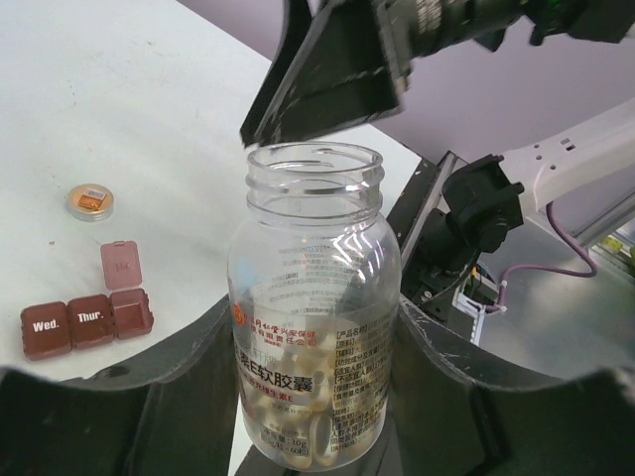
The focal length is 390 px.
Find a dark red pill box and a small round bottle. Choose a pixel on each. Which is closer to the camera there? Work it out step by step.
Dark red pill box: at (133, 317), depth ≈ 31.2 cm
Small round bottle: at (314, 263), depth ≈ 9.5 cm
Compare the depths: 9.5 < 31.2
Answer: small round bottle
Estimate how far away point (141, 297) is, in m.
0.324
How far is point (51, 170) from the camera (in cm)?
39.4
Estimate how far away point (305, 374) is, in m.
0.099
